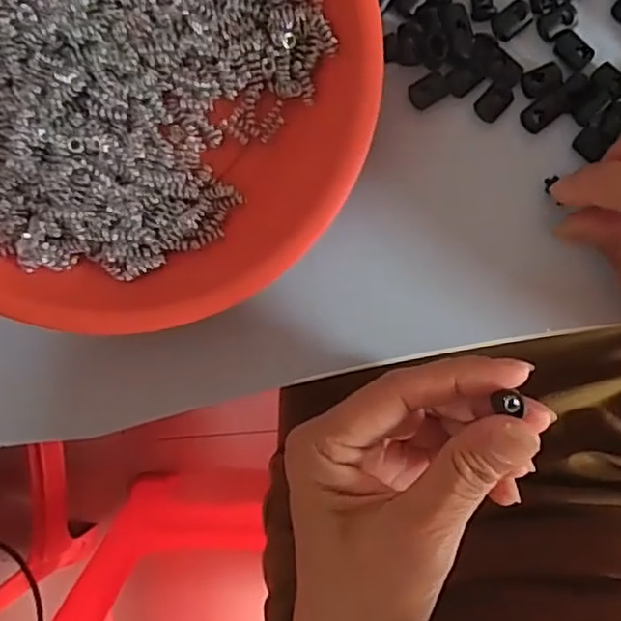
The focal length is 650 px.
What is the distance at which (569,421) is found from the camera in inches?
15.56

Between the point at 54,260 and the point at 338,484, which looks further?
the point at 54,260

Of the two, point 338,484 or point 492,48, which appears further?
point 492,48

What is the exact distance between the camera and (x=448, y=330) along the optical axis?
267 millimetres

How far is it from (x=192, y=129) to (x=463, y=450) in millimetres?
159

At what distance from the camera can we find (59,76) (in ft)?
0.83

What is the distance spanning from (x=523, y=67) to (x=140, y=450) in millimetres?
885

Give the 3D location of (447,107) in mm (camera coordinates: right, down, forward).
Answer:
(57, -83, 260)

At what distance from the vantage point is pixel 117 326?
0.838ft

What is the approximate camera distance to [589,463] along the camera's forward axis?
378mm

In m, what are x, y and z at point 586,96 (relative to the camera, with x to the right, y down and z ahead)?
(0.113, -0.087, 0.249)

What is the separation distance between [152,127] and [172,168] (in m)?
0.02

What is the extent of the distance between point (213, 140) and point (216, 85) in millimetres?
21

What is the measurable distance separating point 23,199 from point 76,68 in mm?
52

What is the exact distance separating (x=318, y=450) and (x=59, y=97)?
16.1cm

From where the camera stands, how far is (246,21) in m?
0.25

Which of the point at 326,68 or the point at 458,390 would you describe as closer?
the point at 458,390

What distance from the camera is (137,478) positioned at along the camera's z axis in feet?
3.28

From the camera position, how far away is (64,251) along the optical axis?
0.850ft

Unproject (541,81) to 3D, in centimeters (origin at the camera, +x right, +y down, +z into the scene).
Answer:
(9.4, -9.3, 25.1)

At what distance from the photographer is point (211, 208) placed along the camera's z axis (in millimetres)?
262
